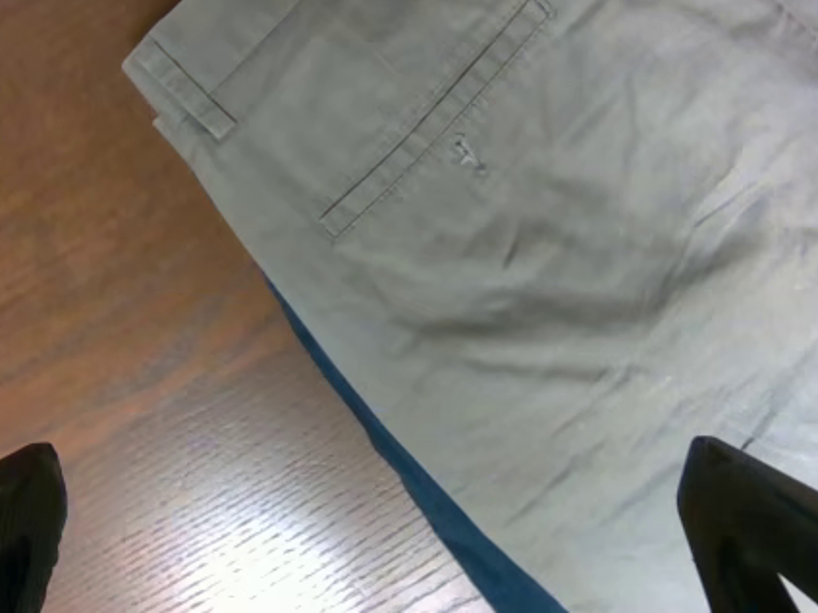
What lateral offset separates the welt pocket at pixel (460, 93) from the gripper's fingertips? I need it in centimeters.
Right by 3.9 cm.

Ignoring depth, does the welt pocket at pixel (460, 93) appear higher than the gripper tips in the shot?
Yes.

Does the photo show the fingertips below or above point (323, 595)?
Above.

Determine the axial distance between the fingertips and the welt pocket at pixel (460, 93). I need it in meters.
0.208 m.

